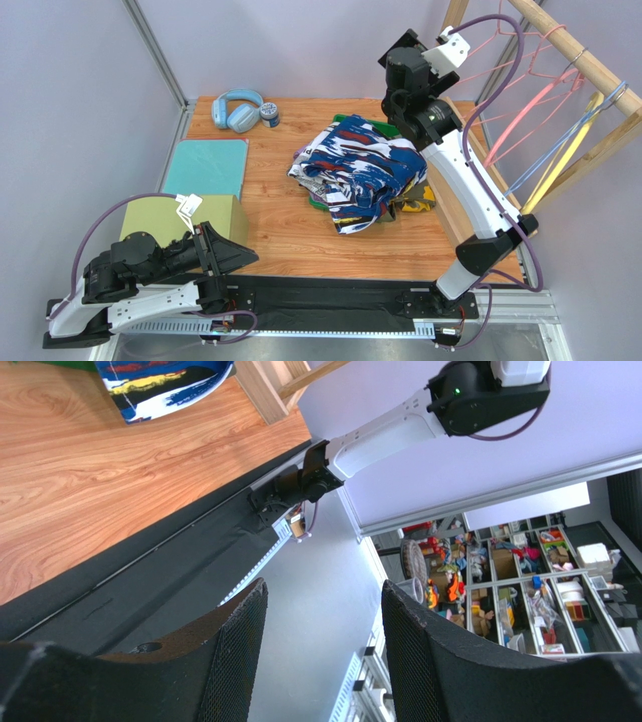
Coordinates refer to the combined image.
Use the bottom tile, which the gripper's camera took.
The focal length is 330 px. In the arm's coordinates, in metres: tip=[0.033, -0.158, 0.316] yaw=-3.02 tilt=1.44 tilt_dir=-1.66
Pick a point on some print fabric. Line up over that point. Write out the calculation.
Print fabric: at (165, 384)
Spot straight below the gripper: (43, 639)
Gap right in the picture ≈ -0.004 m
Gap up in the picture ≈ 0.279 m
Picture right, in the arm's axes = (cos(yaw), sin(yaw)) = (cos(-3.02), sin(-3.02)) = (-0.993, -0.121)
Picture up, in the arm's axes = (-sin(yaw), cos(yaw)) = (0.121, -0.993)
Move = gap right × picture right + gap up × picture up = -0.004 × (-0.993, -0.121) + 0.279 × (0.121, -0.993) = (0.038, -0.277) m
New position = tip + move = (0.033, -0.158) + (0.038, -0.277) = (0.071, -0.435) m
Length of the move = √(0.038² + (-0.277)²) = 0.280 m
Lined up already (within 0.02 m)? 0.280 ≥ 0.02, so no
